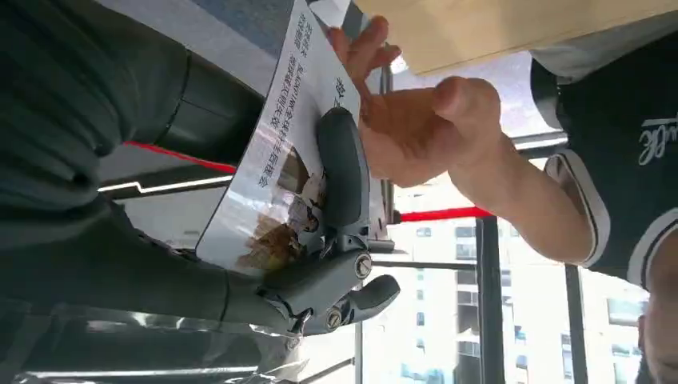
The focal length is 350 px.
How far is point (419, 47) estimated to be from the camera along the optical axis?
0.47 metres

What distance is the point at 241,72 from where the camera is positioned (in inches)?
81.90

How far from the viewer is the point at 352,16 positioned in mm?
1383

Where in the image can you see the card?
(275, 177)
